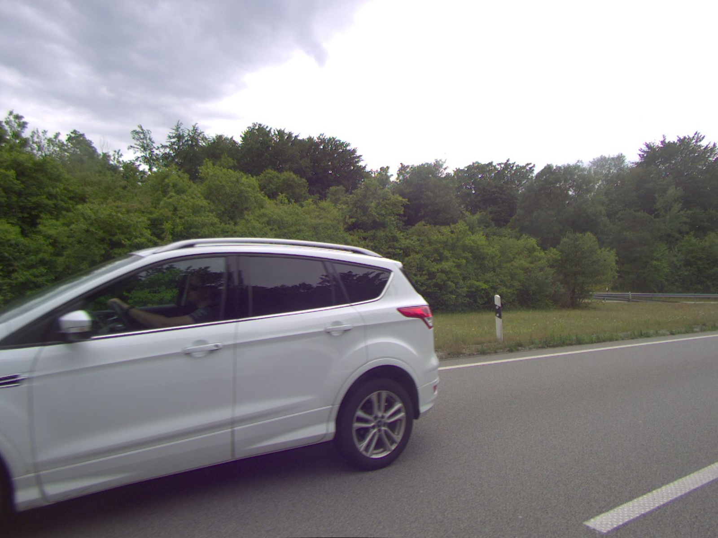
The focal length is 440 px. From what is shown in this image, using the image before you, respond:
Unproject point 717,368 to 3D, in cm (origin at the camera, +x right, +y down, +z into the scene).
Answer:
(588, 158, 750)

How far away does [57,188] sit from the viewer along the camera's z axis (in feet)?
50.1

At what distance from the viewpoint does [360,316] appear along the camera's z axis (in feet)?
10.9

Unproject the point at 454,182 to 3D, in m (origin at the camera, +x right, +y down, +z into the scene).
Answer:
(15.10, -13.21, 70.86)

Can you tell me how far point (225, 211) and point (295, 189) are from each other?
126 ft

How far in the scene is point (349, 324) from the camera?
3.31 m

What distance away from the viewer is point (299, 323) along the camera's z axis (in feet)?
9.77

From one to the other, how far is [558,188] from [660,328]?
46.3 metres

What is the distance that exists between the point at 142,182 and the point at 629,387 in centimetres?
1880

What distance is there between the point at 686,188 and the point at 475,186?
2894 centimetres

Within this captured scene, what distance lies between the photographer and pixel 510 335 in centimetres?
432

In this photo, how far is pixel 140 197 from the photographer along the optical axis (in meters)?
16.7

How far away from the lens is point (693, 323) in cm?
1358

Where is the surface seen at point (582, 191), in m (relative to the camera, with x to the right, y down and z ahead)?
(27.64, -9.29, 56.12)

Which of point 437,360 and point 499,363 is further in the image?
point 499,363

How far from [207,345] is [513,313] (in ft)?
9.11

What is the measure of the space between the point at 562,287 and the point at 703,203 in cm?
5091

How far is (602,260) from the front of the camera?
29554mm

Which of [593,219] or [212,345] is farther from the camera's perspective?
[593,219]

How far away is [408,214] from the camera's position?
212 feet

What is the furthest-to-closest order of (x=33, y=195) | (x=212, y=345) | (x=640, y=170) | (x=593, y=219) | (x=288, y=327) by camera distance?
(x=640, y=170) → (x=593, y=219) → (x=33, y=195) → (x=288, y=327) → (x=212, y=345)

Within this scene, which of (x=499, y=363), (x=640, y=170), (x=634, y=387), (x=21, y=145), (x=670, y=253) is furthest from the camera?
(x=640, y=170)

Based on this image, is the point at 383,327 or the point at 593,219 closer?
the point at 383,327
